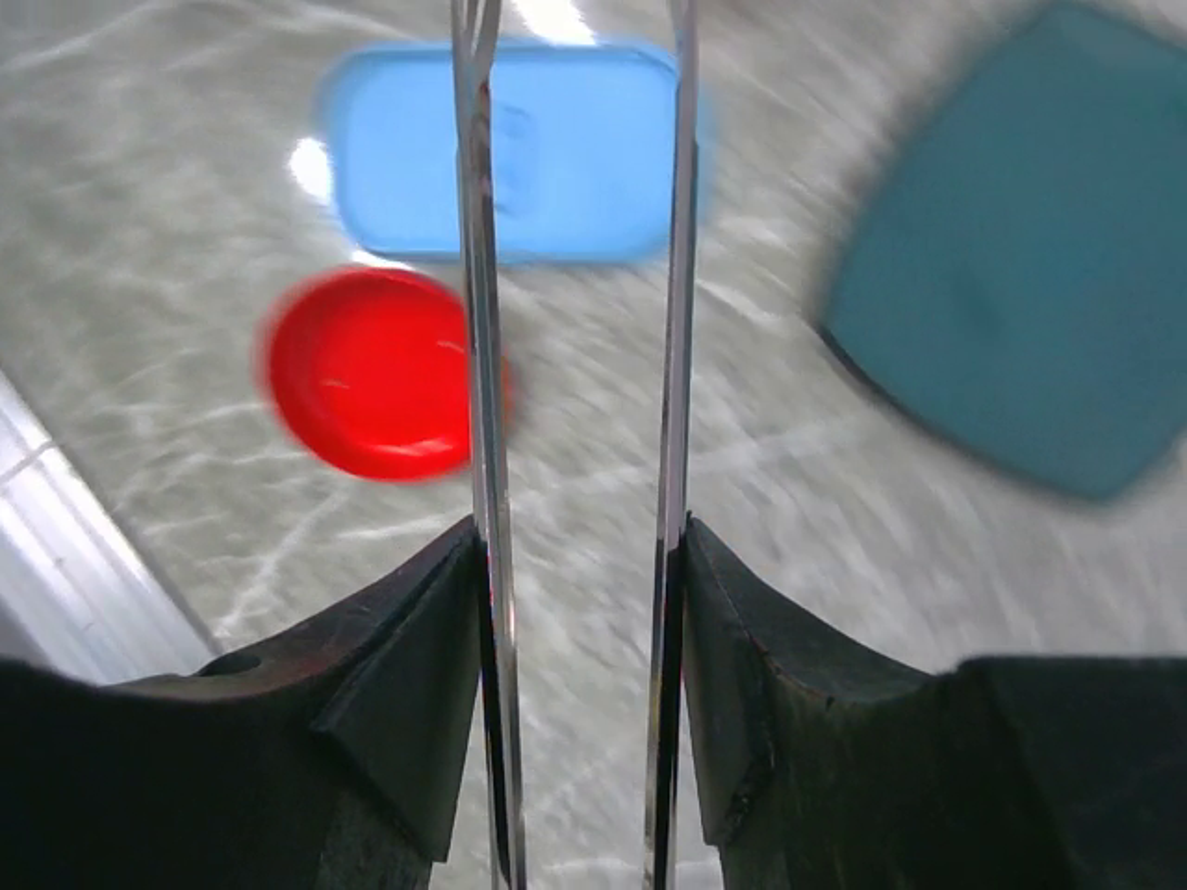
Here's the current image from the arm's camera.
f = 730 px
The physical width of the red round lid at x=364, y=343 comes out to 3.6 in.
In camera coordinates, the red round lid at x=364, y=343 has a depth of 13.9 in.
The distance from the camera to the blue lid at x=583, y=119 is 13.4 in.
